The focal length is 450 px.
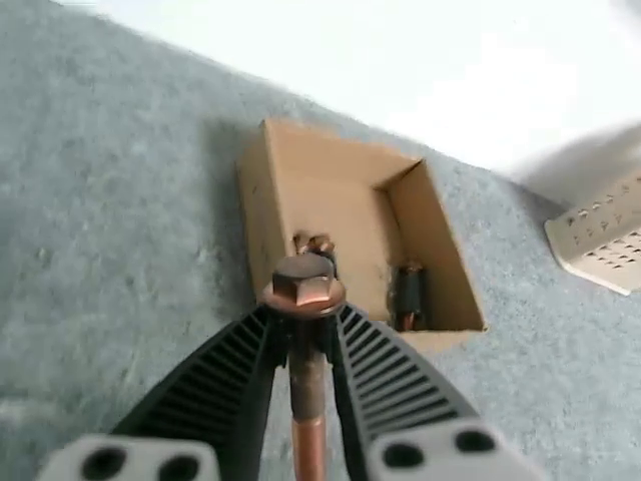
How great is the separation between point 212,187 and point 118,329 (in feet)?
0.39

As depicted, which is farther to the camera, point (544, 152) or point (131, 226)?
point (544, 152)

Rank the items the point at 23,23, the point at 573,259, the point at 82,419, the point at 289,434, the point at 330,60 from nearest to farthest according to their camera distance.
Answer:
1. the point at 82,419
2. the point at 289,434
3. the point at 23,23
4. the point at 330,60
5. the point at 573,259

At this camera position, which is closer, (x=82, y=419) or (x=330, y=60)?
(x=82, y=419)

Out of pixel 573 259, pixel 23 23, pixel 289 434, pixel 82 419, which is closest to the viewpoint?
pixel 82 419

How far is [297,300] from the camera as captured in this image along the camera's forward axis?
110 millimetres

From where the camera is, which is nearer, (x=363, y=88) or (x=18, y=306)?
(x=18, y=306)

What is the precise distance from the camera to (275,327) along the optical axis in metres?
0.11

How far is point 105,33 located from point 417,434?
366 millimetres

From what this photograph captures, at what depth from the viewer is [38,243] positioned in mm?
238

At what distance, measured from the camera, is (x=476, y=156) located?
513mm

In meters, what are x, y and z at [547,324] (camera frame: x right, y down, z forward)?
(0.223, 0.085, 0.448)

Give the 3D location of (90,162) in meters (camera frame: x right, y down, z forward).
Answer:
(-0.141, -0.046, 0.278)

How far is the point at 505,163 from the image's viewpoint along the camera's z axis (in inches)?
20.81

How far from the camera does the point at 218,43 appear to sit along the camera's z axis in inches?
14.63

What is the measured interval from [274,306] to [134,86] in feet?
0.91

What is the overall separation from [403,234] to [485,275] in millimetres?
103

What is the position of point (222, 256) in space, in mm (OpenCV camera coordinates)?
(-64, 11, 293)

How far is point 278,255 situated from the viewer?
0.27m

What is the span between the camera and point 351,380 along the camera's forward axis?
92mm

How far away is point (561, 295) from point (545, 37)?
263 mm

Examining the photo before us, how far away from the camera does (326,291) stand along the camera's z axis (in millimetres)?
111

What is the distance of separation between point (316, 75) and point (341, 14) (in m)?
0.06
